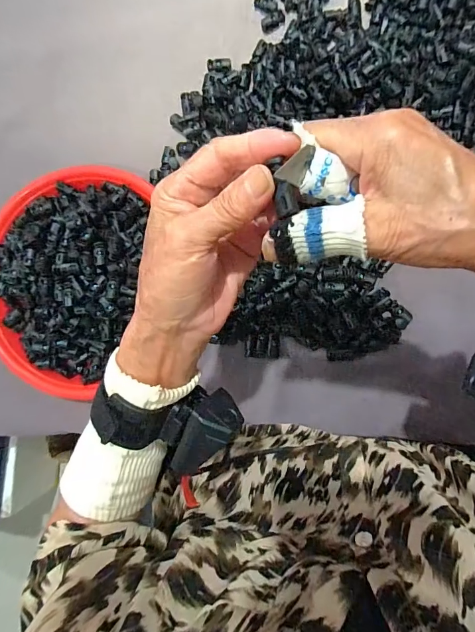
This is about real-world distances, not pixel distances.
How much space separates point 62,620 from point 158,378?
0.14m

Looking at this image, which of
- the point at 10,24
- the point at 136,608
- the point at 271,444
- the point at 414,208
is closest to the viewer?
the point at 414,208

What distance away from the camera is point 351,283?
397 mm

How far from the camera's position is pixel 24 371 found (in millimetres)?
424

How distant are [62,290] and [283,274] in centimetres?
24.5

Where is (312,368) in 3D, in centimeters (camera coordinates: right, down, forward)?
(8.3, 5.8, 41.4)

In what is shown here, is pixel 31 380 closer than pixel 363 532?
No

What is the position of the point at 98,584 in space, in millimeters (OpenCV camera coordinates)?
(-89, 171, 239)

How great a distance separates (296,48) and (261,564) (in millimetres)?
503

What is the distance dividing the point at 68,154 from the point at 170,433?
0.42 metres

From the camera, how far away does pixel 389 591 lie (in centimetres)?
22.5

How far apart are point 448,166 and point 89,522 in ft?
1.02

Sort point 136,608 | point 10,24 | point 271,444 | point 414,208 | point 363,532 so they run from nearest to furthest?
point 414,208, point 136,608, point 363,532, point 271,444, point 10,24

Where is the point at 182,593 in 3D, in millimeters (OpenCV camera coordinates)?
(-38, 191, 258)

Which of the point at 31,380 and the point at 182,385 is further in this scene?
the point at 31,380

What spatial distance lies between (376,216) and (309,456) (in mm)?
277

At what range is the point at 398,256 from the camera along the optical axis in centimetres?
17.0

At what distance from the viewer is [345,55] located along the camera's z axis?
393 mm

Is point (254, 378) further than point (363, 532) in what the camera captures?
Yes

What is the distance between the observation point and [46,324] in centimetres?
42.2

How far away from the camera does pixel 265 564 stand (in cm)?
26.0

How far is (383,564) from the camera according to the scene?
0.25 metres

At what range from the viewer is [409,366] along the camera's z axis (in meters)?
0.40
